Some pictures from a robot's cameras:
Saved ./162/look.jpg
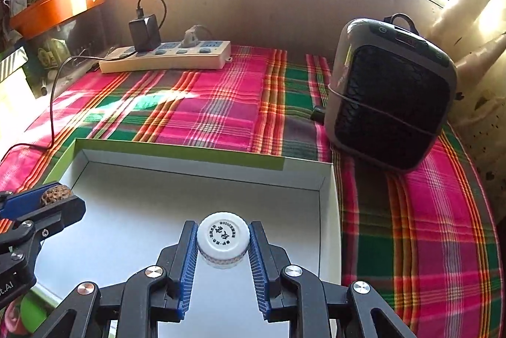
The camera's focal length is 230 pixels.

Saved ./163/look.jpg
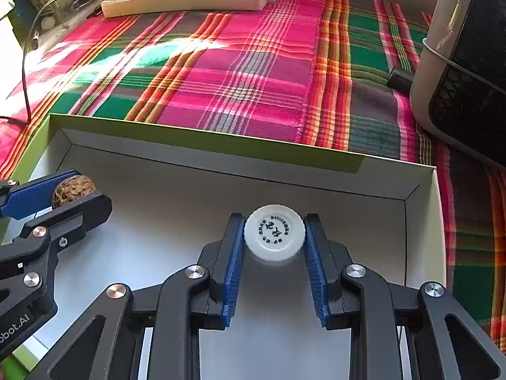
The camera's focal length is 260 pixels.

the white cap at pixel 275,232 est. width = 2.6 centimetres
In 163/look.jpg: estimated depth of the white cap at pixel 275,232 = 10.9 centimetres
